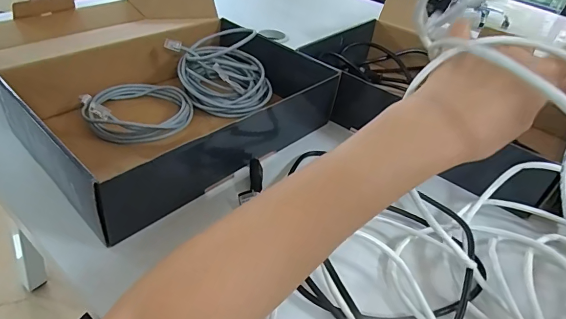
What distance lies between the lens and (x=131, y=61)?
528 mm

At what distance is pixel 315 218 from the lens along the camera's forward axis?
242 millimetres

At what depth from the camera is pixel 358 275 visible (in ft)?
1.172

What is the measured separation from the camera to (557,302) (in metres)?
0.368

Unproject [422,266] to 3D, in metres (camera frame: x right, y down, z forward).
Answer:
(0.130, 0.100, 0.381)

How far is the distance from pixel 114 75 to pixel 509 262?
1.688ft

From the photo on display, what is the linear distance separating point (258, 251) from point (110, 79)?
1.289ft

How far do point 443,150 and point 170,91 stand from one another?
15.35 inches

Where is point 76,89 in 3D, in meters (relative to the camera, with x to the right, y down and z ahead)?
(-0.270, -0.092, 0.482)

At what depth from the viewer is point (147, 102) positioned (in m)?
0.539

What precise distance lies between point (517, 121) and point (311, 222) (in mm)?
142

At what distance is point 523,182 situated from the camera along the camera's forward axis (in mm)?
474

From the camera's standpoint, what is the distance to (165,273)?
0.243 m

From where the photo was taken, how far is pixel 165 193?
41.4 centimetres

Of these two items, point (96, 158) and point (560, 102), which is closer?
point (560, 102)

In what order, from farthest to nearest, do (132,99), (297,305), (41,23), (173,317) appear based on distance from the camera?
(41,23), (132,99), (297,305), (173,317)

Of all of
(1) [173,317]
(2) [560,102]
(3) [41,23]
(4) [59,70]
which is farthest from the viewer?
(3) [41,23]

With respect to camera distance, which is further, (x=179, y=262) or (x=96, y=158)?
(x=96, y=158)

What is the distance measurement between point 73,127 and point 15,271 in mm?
856

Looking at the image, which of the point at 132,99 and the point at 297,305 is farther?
the point at 132,99

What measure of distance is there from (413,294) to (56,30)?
0.712m

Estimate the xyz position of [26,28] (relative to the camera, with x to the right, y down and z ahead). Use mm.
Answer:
(-452, -231, 637)

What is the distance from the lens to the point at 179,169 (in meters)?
0.417
